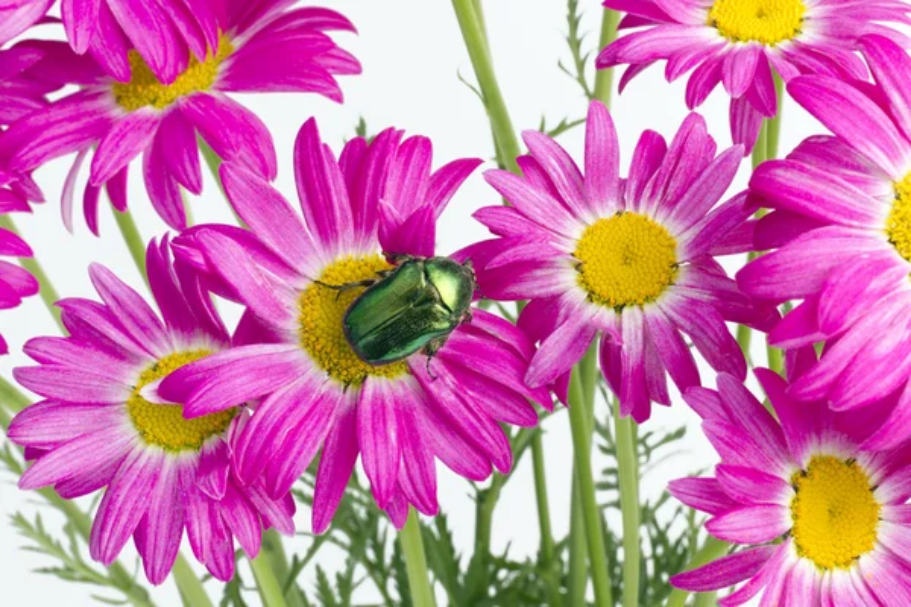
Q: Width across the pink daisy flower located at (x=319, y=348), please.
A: 49 millimeters
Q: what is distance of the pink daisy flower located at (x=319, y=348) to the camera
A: 250 millimeters
